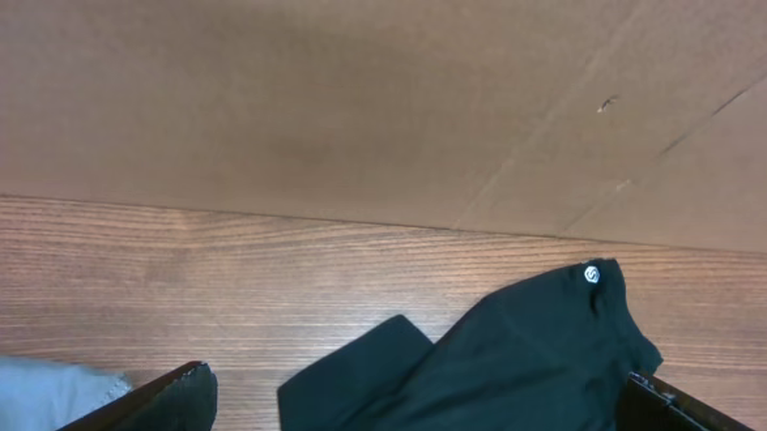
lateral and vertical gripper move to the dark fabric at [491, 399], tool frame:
74 mm right, then 272 mm down
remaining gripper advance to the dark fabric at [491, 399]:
250 mm
